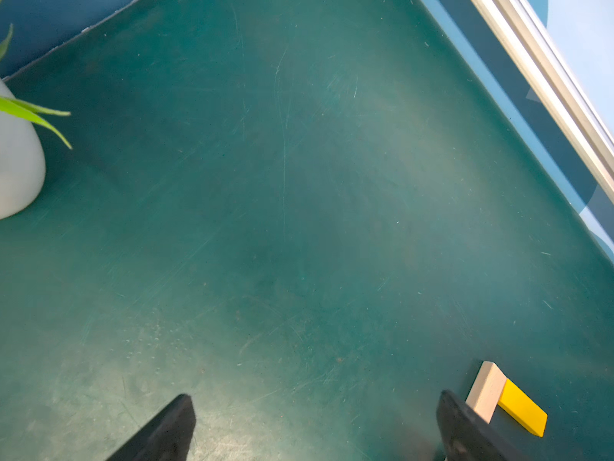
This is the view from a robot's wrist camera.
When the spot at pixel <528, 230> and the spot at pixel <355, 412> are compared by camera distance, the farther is the spot at pixel <528, 230>.
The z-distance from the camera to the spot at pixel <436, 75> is 35.5 cm.
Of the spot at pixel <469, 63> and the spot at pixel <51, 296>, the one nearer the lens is the spot at pixel <51, 296>.
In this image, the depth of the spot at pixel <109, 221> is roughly 20.6 cm.
